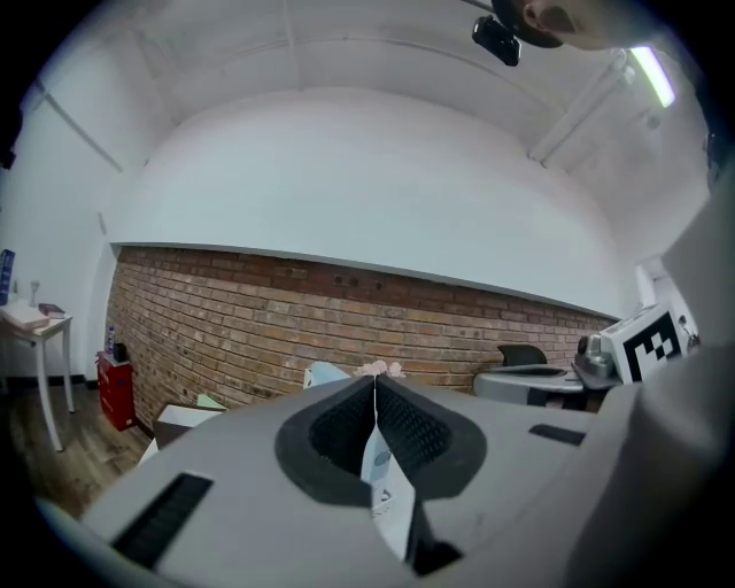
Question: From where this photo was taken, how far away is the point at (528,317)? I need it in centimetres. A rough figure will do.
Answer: approximately 84 centimetres

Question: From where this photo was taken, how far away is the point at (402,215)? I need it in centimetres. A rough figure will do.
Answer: approximately 73 centimetres

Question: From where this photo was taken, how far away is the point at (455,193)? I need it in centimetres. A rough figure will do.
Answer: approximately 78 centimetres

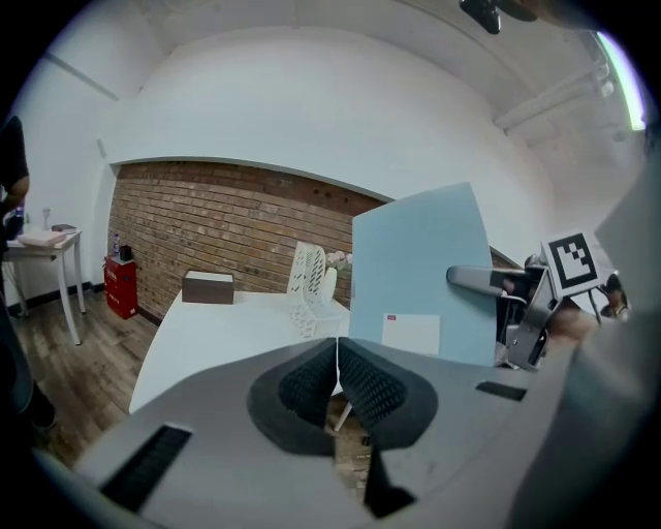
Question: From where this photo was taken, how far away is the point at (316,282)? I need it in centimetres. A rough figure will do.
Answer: approximately 61 centimetres

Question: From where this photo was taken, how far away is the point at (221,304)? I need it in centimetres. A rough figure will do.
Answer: approximately 52 centimetres

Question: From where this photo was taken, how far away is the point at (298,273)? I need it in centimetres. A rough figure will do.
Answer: approximately 56 centimetres

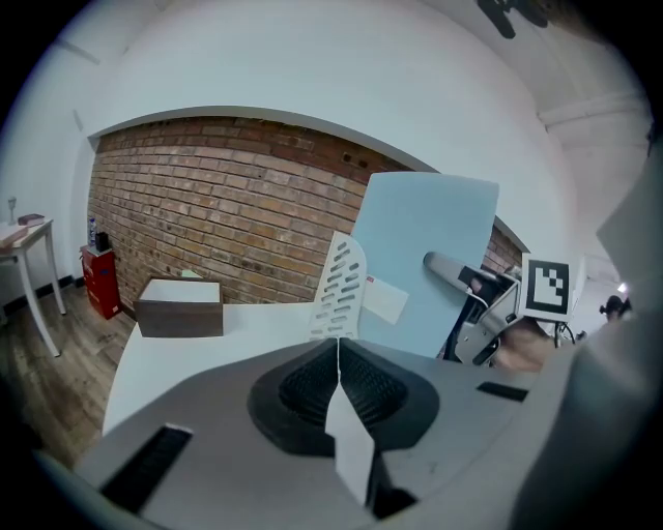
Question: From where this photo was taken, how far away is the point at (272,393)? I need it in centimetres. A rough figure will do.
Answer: approximately 5 centimetres

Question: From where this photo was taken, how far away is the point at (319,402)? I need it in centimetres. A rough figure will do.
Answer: approximately 8 centimetres

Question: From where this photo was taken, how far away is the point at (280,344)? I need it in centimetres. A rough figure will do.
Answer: approximately 36 centimetres

